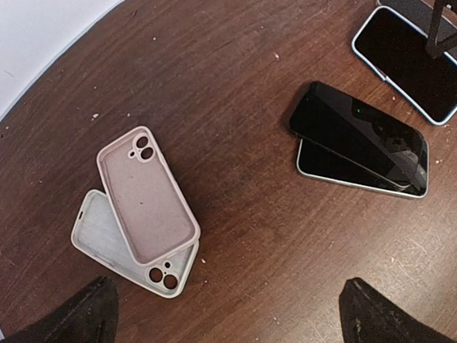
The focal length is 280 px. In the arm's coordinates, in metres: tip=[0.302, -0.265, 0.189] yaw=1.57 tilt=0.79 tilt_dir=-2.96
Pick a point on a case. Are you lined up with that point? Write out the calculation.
Case: at (158, 224)
Spot straight below the gripper: (262, 267)
Offset right in the picture ≈ -0.103 m
Offset up in the picture ≈ 0.043 m
Picture right, in the arm's axes = (cos(yaw), sin(yaw)) = (cos(1.57), sin(1.57)) = (0.001, 1.000)
Picture up, in the arm's axes = (-sin(yaw), cos(yaw)) = (-1.000, 0.001)
Move = offset right · picture right + offset up · picture up = -0.103 · (0.001, 1.000) + 0.043 · (-1.000, 0.001) = (-0.043, -0.103) m
Goal = tip + move = (0.302, -0.265) + (-0.043, -0.103) = (0.259, -0.368) m
Length of the move = √((-0.043)² + (-0.103)²) = 0.112 m
Lined up (within 0.02 m)? 0.112 ≥ 0.02, so no
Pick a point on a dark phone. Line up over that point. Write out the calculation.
Dark phone: at (406, 3)
Spot straight below the gripper: (262, 267)
Offset right in the picture ≈ 0.236 m
Offset up in the picture ≈ 0.331 m
Picture right, in the arm's axes = (cos(yaw), sin(yaw)) = (cos(1.57), sin(1.57)) = (0.001, 1.000)
Picture up, in the arm's axes = (-sin(yaw), cos(yaw)) = (-1.000, 0.001)
Move = offset right · picture right + offset up · picture up = 0.236 · (0.001, 1.000) + 0.331 · (-1.000, 0.001) = (-0.331, 0.236) m
Goal = tip + move = (0.302, -0.265) + (-0.331, 0.236) = (-0.029, -0.029) m
Length of the move = √((-0.331)² + 0.236²) = 0.407 m
Already lined up (within 0.02 m)? 0.407 ≥ 0.02, so no
